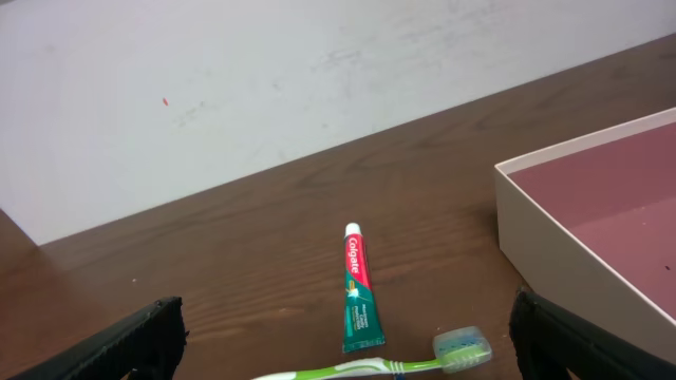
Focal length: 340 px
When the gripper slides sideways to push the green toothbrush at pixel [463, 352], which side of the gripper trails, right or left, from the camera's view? Left
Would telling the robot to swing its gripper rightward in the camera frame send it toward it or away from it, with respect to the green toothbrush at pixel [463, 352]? Toward it
